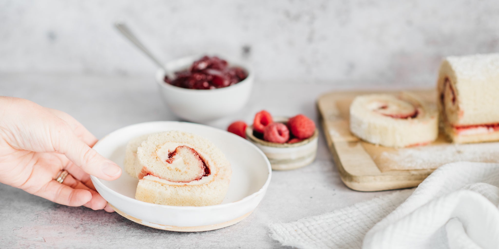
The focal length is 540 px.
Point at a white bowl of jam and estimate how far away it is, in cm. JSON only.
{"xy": [205, 87], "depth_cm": 63.2}
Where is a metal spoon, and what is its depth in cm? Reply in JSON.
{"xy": [141, 47], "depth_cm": 66.3}
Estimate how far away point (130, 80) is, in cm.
81.9
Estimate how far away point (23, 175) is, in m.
0.494
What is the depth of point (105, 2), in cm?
76.7
